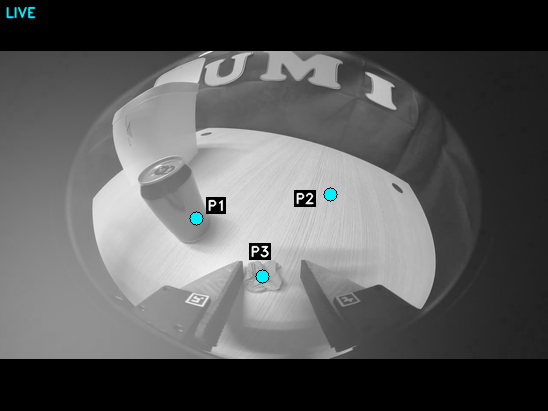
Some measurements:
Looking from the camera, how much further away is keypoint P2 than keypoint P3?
Roughly 0.132 metres.
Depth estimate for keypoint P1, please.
Roughly 0.154 metres.
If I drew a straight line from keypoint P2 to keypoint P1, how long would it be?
Roughly 0.255 metres.
